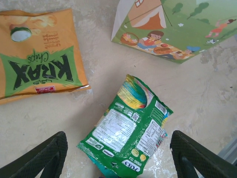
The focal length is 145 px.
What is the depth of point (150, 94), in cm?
28.7
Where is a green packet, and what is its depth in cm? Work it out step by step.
Location: (128, 128)
Opposite edges: (101, 171), (155, 94)
Apparent span = sqrt((155 - 101)^2 + (171 - 94)^2) = 94 px
Real span: about 17.6 cm
Depth = focal length * real span / apparent span = 145 * 17.6 / 94 = 27.1 cm
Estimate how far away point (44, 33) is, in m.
0.26
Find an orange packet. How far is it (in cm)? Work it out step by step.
Location: (37, 55)
Opposite edges: (30, 13), (44, 93)
Apparent span = sqrt((44 - 30)^2 + (93 - 13)^2) = 81 px
Real span: about 14.8 cm
Depth = focal length * real span / apparent span = 145 * 14.8 / 81 = 26.5 cm
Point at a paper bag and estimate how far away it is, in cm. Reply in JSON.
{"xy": [177, 33], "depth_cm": 27.0}
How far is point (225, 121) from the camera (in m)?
0.42
